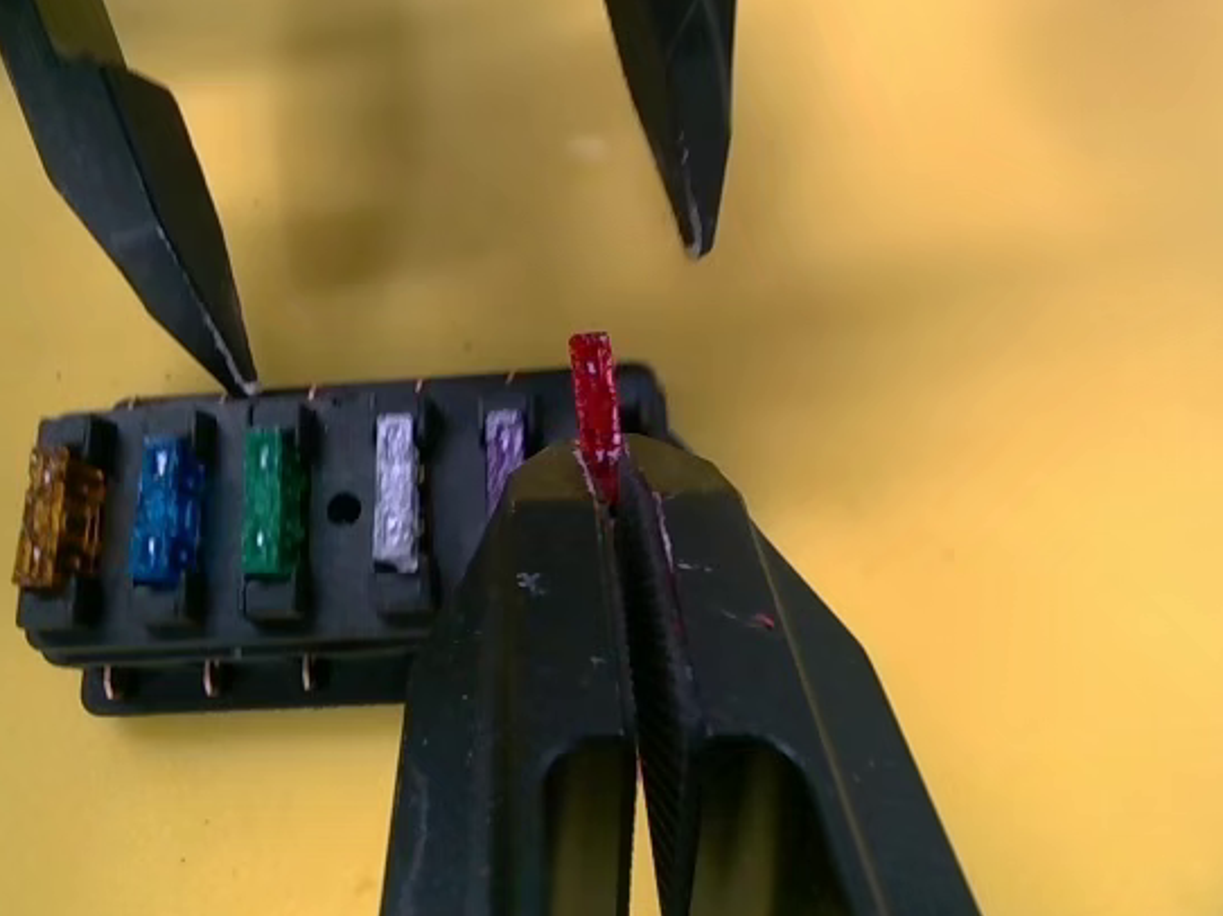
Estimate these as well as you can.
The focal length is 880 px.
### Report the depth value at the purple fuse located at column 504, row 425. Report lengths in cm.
11.6 cm

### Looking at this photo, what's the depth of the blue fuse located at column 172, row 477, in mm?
117 mm

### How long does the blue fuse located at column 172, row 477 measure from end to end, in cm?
2.0 cm

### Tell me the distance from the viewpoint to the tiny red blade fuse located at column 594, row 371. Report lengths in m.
0.105 m

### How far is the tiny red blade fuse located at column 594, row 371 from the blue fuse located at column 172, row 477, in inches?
2.3 in

